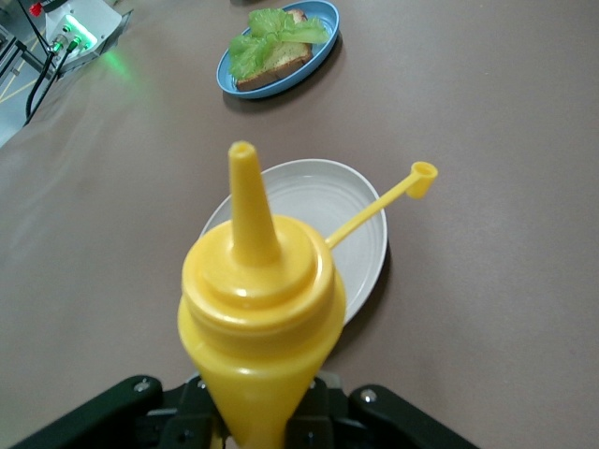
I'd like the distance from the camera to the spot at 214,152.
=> ~48.5 cm
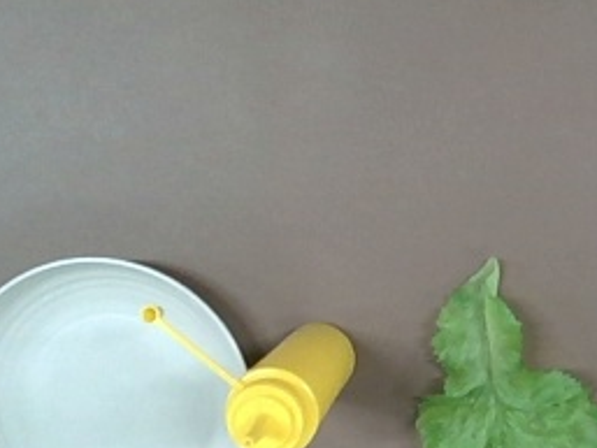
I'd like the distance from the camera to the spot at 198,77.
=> ~59.9 cm
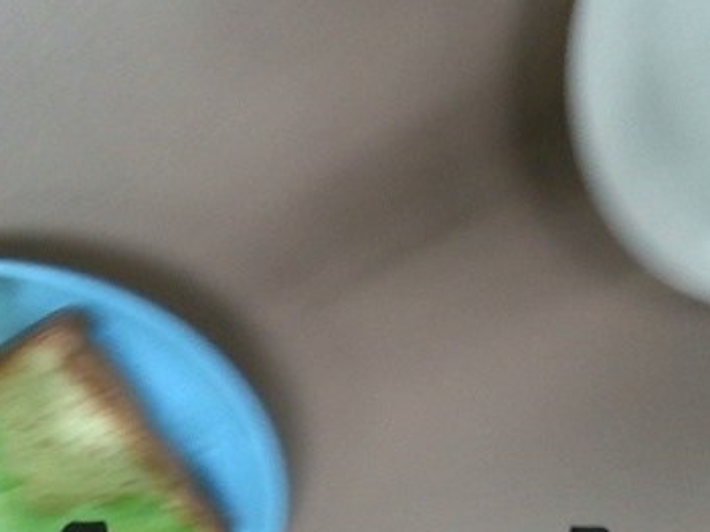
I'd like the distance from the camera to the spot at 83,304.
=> ~28.2 cm
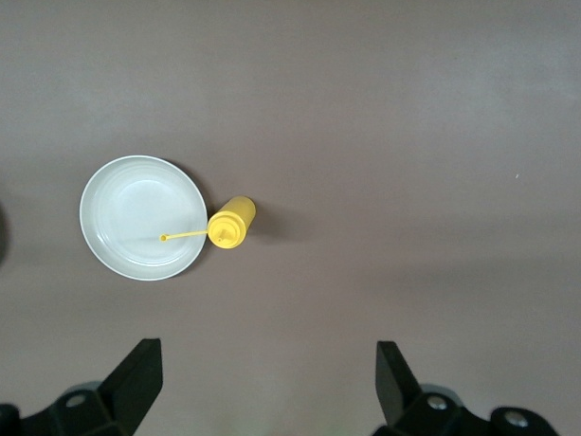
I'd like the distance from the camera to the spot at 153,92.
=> ~55.4 cm
